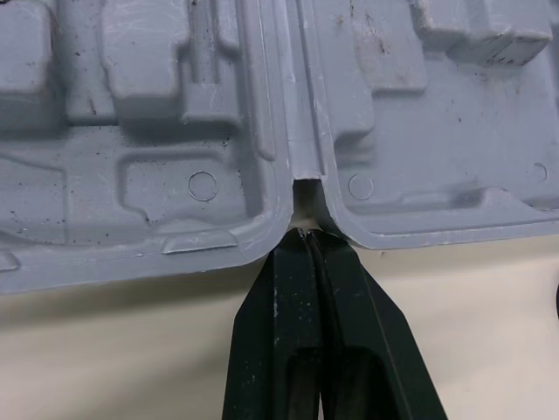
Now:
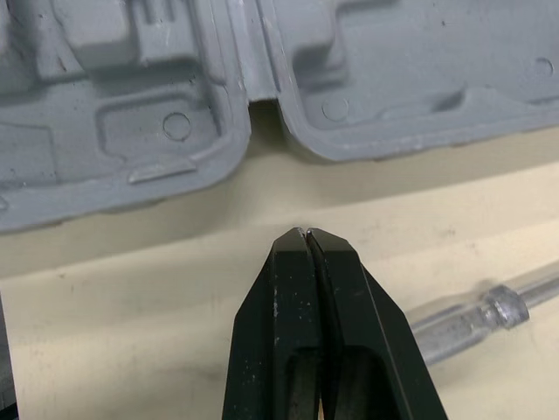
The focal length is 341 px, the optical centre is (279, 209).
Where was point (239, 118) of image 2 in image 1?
moved
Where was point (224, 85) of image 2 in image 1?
moved
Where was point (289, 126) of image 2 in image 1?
moved
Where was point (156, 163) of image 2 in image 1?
moved
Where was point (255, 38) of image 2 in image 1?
moved
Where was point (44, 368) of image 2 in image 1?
out of view
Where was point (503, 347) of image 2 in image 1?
out of view
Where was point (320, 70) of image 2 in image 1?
moved
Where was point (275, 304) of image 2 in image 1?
on the gripper
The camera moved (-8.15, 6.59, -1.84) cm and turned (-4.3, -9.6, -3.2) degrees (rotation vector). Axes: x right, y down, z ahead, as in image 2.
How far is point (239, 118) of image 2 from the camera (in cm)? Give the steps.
Same point in image 1: it moved, so can't triangulate
Depth by eye ≈ 7.9 cm
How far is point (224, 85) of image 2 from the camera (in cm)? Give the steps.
Same point in image 1: it moved, so can't triangulate
Depth by eye ≈ 8.0 cm
